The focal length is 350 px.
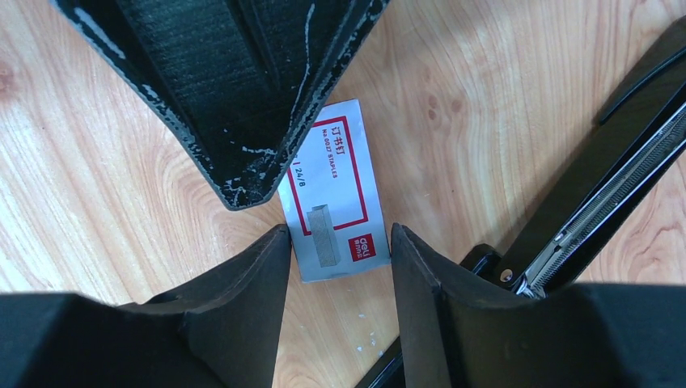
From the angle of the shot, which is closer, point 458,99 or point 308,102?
point 308,102

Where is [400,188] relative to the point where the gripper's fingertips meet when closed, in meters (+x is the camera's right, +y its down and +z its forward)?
(0.033, -0.020, 0.005)

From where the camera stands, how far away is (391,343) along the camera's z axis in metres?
0.171

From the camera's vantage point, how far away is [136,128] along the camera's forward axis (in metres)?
0.137

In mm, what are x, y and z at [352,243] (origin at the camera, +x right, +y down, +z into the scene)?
(5, 21, 142)

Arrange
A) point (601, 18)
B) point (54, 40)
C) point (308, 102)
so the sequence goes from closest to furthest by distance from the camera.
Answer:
point (308, 102) < point (54, 40) < point (601, 18)

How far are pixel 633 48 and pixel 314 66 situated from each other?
0.532 feet

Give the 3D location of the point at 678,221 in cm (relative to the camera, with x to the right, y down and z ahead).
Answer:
(17.2, 1.5, 17.4)

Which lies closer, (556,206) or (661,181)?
(556,206)

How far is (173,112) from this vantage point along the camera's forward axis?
7.2cm

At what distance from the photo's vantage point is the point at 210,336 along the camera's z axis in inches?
2.46

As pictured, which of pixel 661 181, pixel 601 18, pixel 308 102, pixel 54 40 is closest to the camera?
pixel 308 102

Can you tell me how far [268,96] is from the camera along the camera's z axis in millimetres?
75

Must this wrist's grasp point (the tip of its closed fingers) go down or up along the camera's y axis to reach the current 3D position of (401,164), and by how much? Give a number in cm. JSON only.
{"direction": "up", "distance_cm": 3.0}

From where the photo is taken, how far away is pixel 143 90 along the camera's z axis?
0.065 m

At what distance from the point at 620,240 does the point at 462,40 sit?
0.424ft

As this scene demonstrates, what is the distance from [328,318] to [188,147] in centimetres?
11.4

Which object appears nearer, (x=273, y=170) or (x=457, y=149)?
(x=273, y=170)

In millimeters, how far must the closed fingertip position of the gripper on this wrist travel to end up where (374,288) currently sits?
38

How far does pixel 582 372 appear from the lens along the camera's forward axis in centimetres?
3.4

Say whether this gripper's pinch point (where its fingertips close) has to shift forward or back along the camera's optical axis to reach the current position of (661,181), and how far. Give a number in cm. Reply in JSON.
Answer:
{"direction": "forward", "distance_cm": 1.9}

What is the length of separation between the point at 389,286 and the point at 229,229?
78 mm

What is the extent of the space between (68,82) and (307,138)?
9.3cm

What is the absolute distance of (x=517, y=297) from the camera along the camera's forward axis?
0.240ft

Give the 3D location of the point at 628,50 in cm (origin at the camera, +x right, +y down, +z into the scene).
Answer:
(12.8, -6.3, 15.2)

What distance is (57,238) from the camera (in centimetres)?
14.2
